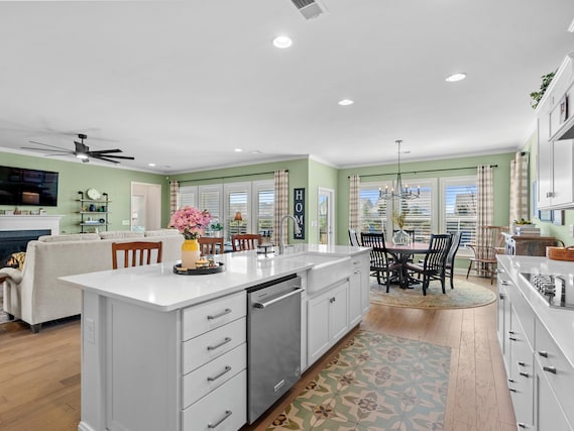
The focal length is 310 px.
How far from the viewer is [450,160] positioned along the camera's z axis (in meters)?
6.94

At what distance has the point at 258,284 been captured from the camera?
6.21ft

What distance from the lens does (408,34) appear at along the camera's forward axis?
2.44 m

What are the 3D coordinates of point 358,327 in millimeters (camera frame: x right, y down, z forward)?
(818, 1282, 3617)

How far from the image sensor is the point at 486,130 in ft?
16.5

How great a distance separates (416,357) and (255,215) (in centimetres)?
562

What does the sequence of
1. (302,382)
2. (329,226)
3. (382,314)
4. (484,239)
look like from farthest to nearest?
(329,226)
(484,239)
(382,314)
(302,382)

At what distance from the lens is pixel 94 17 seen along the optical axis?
7.19 feet

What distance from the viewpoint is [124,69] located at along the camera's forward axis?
2.95 metres

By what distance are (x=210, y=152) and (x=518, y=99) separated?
209 inches

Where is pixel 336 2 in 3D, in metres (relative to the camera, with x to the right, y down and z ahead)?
(0.32, -1.40, 2.07)

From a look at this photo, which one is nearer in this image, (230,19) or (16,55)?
(230,19)

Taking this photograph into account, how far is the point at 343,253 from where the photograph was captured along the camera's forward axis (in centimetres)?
320

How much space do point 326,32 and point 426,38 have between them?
0.80 metres

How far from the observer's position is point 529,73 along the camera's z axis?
3.07 metres

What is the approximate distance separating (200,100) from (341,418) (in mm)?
3493

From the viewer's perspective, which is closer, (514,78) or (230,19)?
(230,19)

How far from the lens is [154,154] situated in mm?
6901

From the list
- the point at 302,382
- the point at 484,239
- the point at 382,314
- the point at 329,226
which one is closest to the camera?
the point at 302,382

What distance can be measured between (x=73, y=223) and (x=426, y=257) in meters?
7.54

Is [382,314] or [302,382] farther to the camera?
[382,314]

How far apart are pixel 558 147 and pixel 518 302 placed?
44.0 inches

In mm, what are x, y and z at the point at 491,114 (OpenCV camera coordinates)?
(2744, -1354, 4269)
